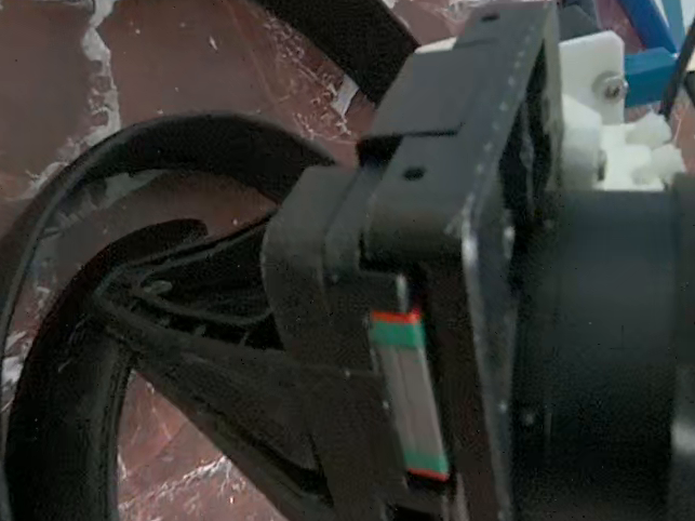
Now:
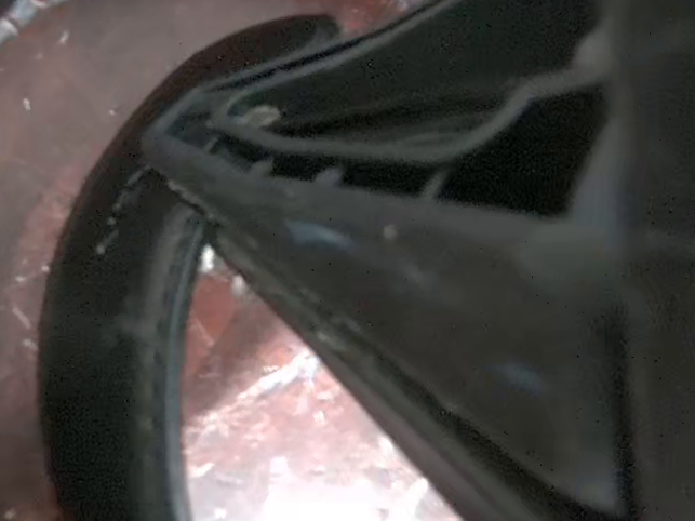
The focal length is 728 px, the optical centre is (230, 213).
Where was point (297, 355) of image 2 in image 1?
[222, 456]
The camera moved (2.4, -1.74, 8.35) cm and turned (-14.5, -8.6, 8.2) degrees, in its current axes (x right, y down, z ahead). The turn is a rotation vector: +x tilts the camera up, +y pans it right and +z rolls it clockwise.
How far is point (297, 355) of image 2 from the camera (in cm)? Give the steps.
In image 1: (222, 456)
Lens distortion: small, but non-square pixels can throw off triangulation
Depth ≈ 14.8 cm
